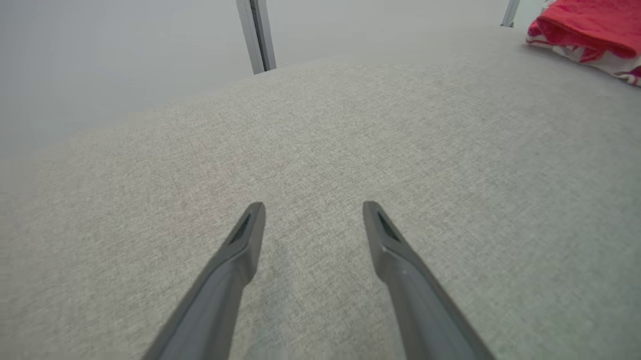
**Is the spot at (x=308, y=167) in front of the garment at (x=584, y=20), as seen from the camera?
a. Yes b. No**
a.

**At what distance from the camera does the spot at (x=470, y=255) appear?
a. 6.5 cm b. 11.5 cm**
b.

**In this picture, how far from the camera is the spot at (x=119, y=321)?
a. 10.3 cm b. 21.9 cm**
a.

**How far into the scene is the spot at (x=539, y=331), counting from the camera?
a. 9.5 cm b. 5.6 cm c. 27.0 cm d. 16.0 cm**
a.

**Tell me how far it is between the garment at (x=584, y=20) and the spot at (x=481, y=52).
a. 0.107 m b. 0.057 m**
a.

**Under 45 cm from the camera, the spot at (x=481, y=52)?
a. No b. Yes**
b.

